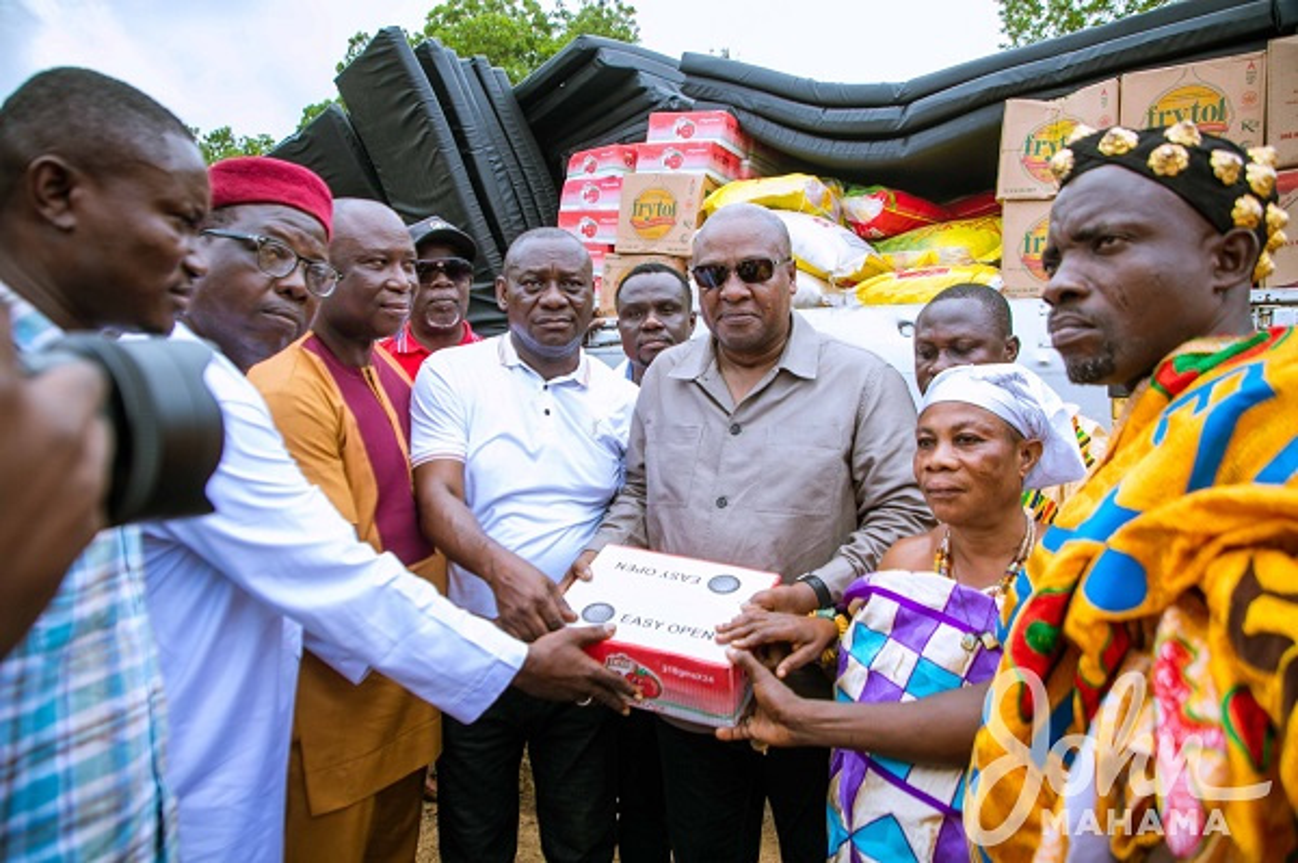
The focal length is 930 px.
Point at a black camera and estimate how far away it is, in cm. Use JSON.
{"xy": [150, 422], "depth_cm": 56.0}
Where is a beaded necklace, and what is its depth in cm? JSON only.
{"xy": [996, 589], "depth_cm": 112.1}
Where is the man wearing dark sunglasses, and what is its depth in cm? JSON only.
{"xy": [438, 295], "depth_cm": 241.5}
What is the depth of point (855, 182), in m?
3.292
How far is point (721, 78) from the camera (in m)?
3.456
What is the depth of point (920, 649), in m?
1.113
